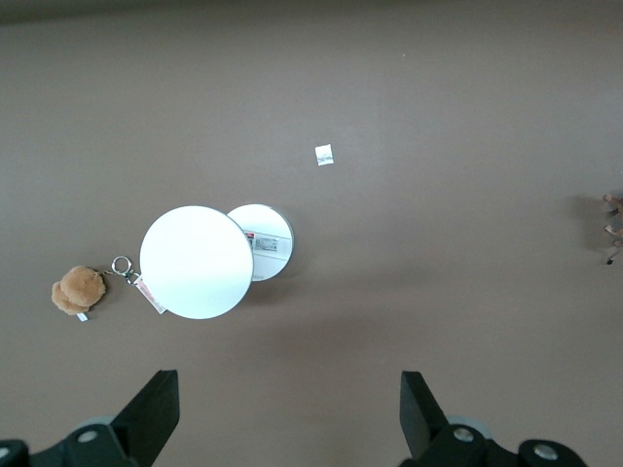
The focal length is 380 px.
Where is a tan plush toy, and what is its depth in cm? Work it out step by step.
Pixel: (81, 289)
Opposite edges: (58, 308), (97, 273)
Size in pixels = √((97 − 58)² + (308 − 273)²) = 52 px
Real size ≈ 7.7 cm
Depth = focal length × real size / size in pixels = 380 × 7.7 / 52 = 56.3 cm
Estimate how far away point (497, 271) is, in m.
0.60
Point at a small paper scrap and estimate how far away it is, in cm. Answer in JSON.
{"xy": [323, 151], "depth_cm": 58.5}
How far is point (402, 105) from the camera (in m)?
0.58
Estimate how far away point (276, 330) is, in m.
0.61
